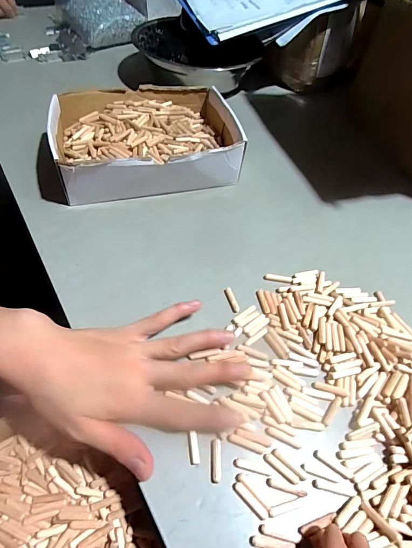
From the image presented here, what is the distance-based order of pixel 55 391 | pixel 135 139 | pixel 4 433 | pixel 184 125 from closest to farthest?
pixel 55 391, pixel 4 433, pixel 135 139, pixel 184 125

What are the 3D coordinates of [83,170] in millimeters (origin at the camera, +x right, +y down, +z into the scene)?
(-141, -120, 377)

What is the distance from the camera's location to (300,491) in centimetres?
26.2

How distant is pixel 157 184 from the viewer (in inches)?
16.70

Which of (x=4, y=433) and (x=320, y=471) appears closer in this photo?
(x=320, y=471)

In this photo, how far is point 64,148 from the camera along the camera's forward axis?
45.6 cm

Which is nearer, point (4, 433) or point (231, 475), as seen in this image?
point (231, 475)

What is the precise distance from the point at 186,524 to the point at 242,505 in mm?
43

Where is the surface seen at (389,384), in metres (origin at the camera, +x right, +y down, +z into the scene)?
(0.165, 0.099, 0.308)

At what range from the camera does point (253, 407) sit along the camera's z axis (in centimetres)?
29.2

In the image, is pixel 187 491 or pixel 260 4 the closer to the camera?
pixel 187 491

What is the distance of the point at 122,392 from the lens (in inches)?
10.47

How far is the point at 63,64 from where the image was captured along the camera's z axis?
25.58 inches

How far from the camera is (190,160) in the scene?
40.3 cm

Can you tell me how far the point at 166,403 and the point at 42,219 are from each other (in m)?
0.272

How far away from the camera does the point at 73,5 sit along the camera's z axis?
0.678 metres

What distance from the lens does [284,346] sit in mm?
330

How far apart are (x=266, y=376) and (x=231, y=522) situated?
4.45 inches

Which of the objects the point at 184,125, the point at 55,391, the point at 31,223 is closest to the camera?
the point at 55,391

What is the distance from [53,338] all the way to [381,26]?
67.9 centimetres

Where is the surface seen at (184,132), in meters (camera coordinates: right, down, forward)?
(-0.032, -0.212, 0.489)

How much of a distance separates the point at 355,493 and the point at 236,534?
0.314ft

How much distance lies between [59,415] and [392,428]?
271 millimetres
